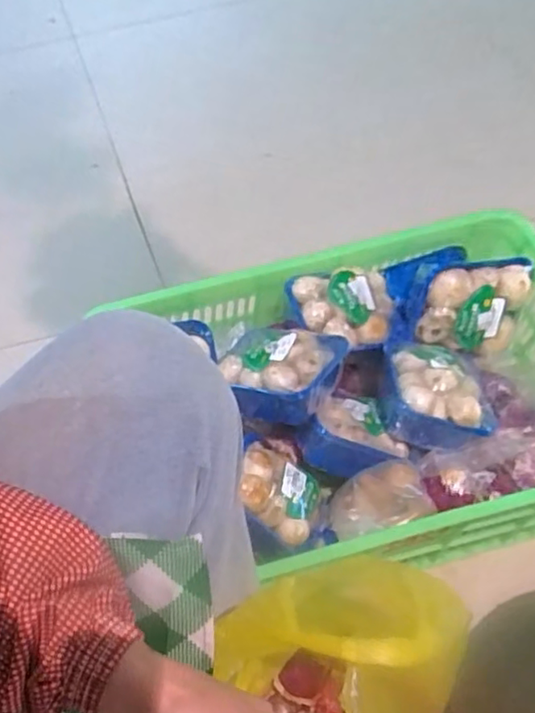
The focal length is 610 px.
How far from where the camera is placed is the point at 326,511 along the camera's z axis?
765 mm

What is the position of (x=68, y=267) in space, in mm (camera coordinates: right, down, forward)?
(-347, -142, 1071)

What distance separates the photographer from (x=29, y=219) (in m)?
1.15

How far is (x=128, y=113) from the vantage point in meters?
1.42

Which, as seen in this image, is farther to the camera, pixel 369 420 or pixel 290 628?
pixel 369 420

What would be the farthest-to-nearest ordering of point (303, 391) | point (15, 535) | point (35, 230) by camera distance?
point (35, 230) → point (303, 391) → point (15, 535)

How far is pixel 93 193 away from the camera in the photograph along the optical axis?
47.40 inches

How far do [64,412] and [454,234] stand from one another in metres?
0.70

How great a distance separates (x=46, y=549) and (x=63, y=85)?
1.37 m

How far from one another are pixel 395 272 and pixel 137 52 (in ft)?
3.06

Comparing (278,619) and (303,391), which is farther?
(303,391)

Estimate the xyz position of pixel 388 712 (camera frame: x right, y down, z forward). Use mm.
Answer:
(111, 318, 509)

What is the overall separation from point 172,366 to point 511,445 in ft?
1.72

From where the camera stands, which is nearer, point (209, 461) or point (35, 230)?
point (209, 461)

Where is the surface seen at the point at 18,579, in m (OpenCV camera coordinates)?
(-0.134, 0.119, 0.292)

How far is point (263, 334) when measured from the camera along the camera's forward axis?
81.3cm

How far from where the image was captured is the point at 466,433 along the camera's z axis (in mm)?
774

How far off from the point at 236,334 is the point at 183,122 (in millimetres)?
701

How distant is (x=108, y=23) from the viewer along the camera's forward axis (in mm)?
1612

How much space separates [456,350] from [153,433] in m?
0.56

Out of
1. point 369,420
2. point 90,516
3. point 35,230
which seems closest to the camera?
point 90,516

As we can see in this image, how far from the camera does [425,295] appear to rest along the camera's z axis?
2.767 feet

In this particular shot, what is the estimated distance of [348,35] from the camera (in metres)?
1.60
